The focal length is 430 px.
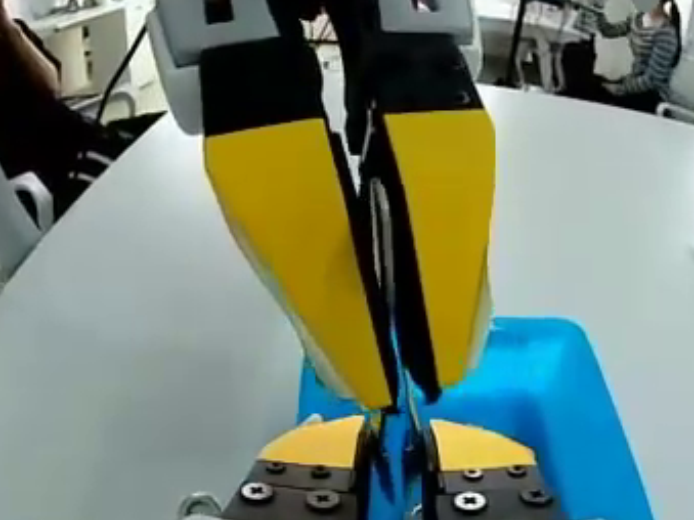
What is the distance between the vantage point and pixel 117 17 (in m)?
2.493

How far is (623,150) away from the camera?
0.481 metres

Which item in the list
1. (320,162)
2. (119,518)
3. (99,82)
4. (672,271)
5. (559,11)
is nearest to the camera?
(320,162)

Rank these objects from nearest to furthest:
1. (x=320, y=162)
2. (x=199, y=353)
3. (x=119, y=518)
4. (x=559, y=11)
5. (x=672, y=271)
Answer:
(x=320, y=162) < (x=119, y=518) < (x=199, y=353) < (x=672, y=271) < (x=559, y=11)

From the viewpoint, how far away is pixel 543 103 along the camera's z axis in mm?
615

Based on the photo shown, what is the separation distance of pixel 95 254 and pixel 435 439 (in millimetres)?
285

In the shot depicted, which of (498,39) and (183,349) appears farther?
(498,39)

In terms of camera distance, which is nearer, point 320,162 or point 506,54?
point 320,162

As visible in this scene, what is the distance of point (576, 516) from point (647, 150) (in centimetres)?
55.5

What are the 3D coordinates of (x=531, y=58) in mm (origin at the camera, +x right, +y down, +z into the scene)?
(981, -1091, 2008)

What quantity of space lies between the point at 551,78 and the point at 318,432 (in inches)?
92.97

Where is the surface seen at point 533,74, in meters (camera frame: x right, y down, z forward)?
(0.995, -1.003, 2.036)

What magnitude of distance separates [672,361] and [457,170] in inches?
9.83

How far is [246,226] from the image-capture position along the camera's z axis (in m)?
0.068

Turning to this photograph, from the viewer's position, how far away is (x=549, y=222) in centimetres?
33.7

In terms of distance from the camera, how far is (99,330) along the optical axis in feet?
0.760

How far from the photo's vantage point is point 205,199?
34.8 cm

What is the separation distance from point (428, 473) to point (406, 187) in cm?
6.2

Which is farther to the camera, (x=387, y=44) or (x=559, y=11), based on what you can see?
(x=559, y=11)

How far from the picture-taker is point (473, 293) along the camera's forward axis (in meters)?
0.068

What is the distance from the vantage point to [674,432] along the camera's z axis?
6.90 inches

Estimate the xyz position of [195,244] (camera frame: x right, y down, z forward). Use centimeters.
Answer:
(-11.0, -1.0, 30.1)
